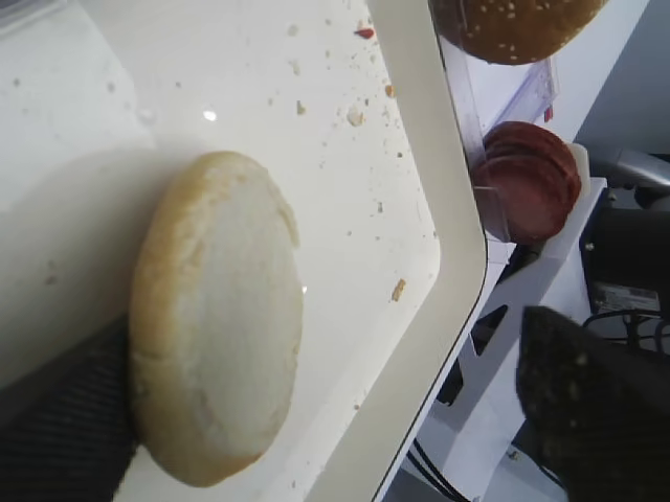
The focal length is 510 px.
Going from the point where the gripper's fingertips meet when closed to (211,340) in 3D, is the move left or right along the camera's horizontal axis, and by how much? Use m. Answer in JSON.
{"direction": "left", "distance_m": 0.030}

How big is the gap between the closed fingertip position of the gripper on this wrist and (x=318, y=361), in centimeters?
10.6

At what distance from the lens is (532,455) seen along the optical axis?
56.7cm

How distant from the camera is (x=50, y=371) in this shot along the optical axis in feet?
0.29

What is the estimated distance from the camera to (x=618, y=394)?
8.3 centimetres

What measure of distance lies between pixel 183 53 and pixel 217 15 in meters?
0.02

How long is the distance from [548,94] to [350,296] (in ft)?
0.85

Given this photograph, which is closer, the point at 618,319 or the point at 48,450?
the point at 48,450

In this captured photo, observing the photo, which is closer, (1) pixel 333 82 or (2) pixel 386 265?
(1) pixel 333 82

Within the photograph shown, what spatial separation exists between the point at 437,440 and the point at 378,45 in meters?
0.41

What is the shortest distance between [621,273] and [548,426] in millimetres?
383

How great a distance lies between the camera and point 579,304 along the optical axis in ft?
1.53

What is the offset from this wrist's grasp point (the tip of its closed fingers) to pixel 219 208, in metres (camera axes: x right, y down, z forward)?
(-0.030, -0.032, 0.004)

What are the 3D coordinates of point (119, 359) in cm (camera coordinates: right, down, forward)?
(-4.3, 2.6, 10.2)

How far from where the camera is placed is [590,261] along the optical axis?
0.45 m

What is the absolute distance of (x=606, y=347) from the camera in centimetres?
9.5

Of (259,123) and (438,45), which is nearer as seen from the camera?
(259,123)

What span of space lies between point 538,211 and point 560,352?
18.7 cm

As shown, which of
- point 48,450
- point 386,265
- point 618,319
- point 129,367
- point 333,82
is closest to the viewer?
point 48,450

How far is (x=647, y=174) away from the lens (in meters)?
1.27

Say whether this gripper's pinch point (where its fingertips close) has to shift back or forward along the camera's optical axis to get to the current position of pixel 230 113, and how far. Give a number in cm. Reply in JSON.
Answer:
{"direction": "forward", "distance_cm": 5.0}

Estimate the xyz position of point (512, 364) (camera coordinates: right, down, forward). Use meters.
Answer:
(0.165, 0.130, 0.485)

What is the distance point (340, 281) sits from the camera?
0.748 ft

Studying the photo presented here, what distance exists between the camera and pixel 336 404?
237mm

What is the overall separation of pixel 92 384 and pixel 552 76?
39.6cm

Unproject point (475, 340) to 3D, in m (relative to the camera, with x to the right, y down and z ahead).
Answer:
(0.133, 0.108, 0.489)

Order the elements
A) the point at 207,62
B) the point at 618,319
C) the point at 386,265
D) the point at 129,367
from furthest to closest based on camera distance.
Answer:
the point at 618,319, the point at 386,265, the point at 207,62, the point at 129,367
